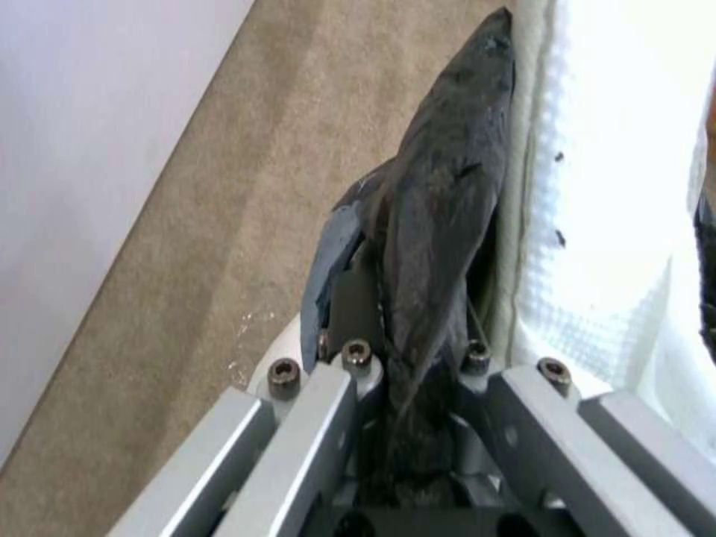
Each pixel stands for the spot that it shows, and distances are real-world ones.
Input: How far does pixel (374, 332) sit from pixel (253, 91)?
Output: Approximately 69.4 cm.
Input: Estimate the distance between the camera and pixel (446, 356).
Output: Roughly 9.6 cm.
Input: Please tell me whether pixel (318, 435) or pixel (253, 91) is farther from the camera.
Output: Probably pixel (253, 91).
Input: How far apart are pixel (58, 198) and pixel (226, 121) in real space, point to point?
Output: 31.3 cm or so.
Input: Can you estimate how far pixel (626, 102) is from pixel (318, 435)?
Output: Just about 11.2 cm.
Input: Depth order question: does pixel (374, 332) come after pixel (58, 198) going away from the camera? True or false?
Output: false
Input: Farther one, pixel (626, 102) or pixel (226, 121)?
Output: Pixel (226, 121), it's more distant.
